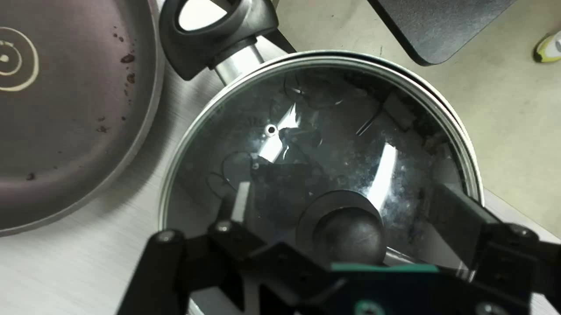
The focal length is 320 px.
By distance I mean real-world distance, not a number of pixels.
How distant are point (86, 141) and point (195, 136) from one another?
161 millimetres

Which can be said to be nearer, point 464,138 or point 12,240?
point 464,138

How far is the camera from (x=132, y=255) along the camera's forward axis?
13.17 inches

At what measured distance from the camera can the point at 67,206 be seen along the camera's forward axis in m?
0.276

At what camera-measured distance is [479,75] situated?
1.352m

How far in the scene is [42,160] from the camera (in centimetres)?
31.8

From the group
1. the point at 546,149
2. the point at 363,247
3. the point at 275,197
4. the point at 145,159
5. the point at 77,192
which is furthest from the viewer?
the point at 546,149

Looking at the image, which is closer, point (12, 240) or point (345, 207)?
point (345, 207)

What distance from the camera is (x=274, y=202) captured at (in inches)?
9.08

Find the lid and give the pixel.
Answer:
[333, 144]

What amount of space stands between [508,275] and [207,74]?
30.0 cm

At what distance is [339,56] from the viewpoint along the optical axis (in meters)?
0.231

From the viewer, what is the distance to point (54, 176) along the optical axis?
0.320 metres

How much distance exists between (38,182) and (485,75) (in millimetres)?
1558

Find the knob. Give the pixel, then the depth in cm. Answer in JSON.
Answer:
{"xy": [348, 236], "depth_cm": 19.2}

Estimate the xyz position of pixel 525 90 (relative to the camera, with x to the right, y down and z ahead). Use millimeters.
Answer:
(1045, -294, 1377)

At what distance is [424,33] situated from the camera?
11.50 inches

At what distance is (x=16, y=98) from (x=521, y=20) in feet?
5.570

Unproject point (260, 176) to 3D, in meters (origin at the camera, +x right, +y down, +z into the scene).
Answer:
(-0.016, 0.013, 0.235)
